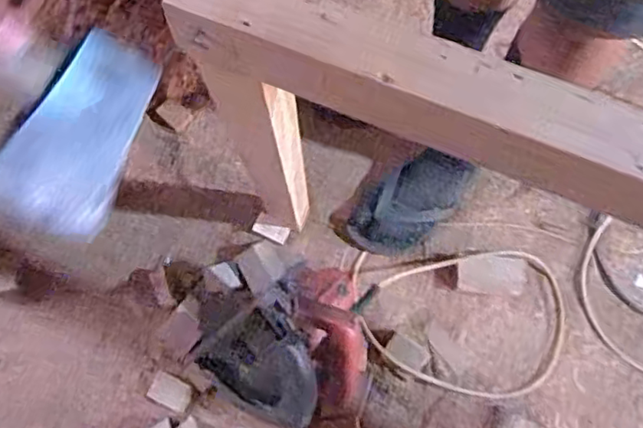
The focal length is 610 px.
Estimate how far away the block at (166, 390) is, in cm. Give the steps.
Endpoints: (151, 382), (190, 403)
Real size ~ 6.5 cm
Size in pixels = sqrt((190 - 151)**2 + (403 - 382)**2) = 44 px
Distance = focal length * real size / size in pixels = 610 * 6.5 / 44 = 90.1 cm
